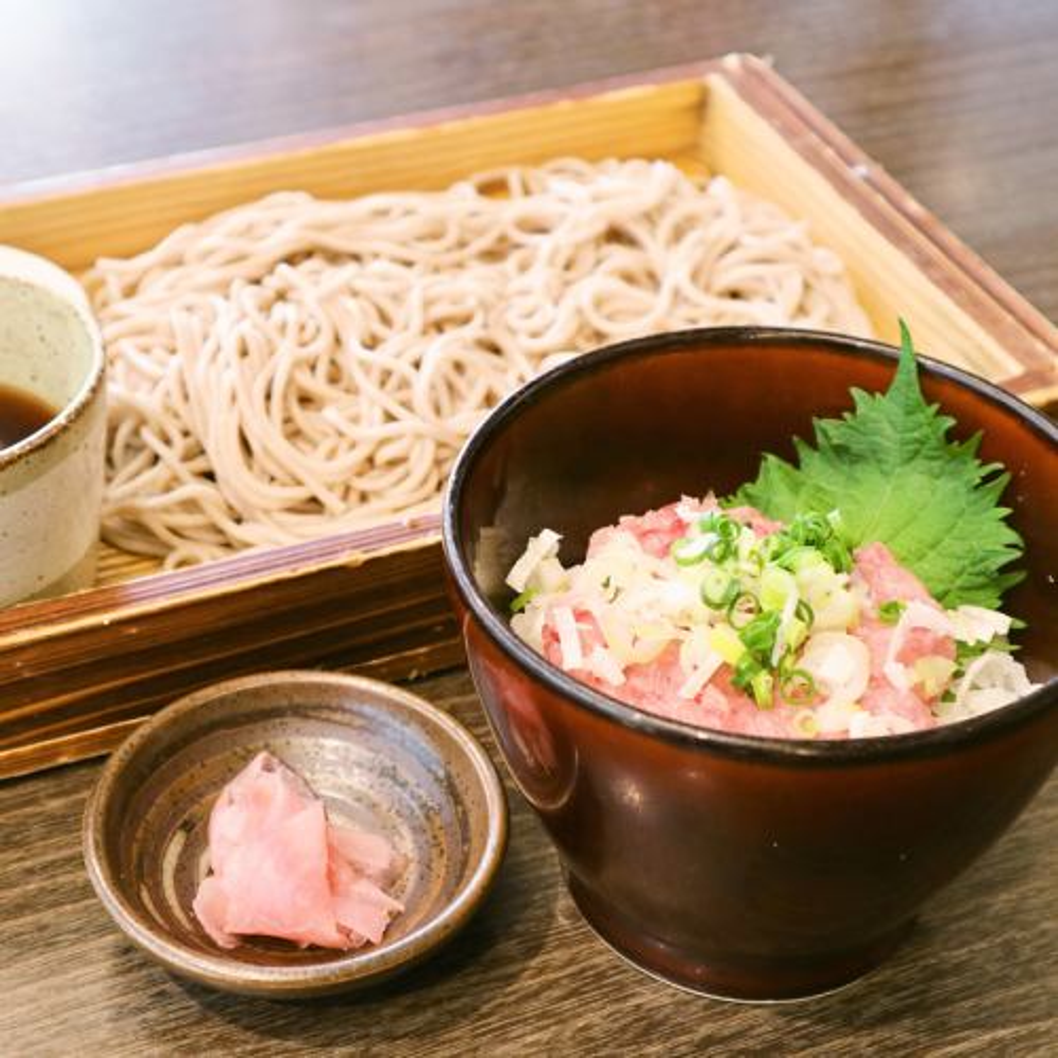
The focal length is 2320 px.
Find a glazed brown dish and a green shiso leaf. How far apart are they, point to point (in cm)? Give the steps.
Glazed brown dish: at (343, 769), depth ≈ 46.9 cm
Green shiso leaf: at (902, 489), depth ≈ 45.6 cm
Offset in the image plane ≈ 12.4 cm
Depth offset = 46.9 - 45.6 = 1.3 cm
Total distance = sqrt(offset in the image plane^2 + depth offset^2) = sqrt(12.4^2 + 1.3^2) = 12.5 cm
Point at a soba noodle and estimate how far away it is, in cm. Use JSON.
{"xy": [405, 333], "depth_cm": 60.4}
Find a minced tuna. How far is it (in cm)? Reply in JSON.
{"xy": [758, 625], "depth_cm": 41.7}
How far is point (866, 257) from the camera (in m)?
0.62
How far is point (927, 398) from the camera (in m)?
0.46
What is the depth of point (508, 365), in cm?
60.7
